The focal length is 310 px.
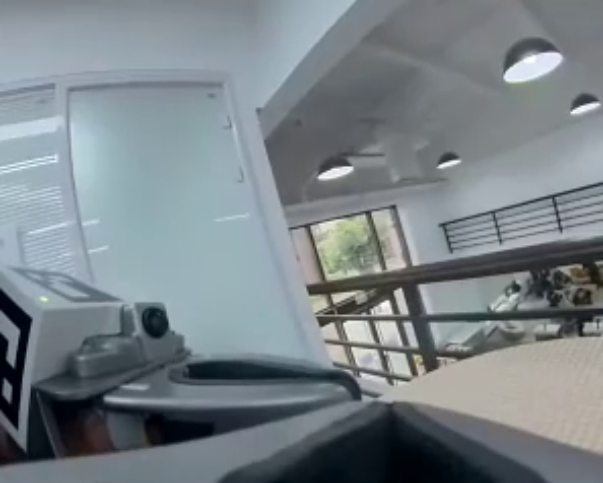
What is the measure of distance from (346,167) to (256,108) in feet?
8.281

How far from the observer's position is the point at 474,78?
4.772m

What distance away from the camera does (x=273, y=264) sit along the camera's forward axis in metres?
1.993

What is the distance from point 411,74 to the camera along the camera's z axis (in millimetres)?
4555

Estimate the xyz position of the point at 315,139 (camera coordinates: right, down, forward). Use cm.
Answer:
(20.0, -180.0, 529.4)

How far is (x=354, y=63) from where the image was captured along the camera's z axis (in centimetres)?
419.0

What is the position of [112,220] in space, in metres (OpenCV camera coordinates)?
(-1.015, -0.113, 1.609)

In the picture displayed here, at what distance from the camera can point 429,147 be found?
19.921 feet

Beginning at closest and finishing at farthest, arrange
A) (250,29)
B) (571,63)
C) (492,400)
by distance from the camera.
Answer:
(492,400), (250,29), (571,63)

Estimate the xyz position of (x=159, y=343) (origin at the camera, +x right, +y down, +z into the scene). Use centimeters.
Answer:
(-8.9, 6.1, 18.4)

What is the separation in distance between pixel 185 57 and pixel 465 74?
498.7cm

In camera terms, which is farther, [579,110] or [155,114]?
[579,110]

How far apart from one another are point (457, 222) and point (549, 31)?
5.141 m

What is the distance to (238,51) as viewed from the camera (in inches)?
80.27

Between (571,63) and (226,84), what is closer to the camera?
(226,84)

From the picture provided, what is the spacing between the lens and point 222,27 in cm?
200.5

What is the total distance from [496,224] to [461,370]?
7.218 metres

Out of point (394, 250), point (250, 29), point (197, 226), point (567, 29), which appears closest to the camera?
point (197, 226)

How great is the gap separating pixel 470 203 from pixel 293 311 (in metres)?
6.911

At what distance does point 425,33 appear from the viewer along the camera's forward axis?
3.565 m

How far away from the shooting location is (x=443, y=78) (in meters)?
4.653

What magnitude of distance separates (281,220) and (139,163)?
2.959ft

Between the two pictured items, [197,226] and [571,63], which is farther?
[571,63]
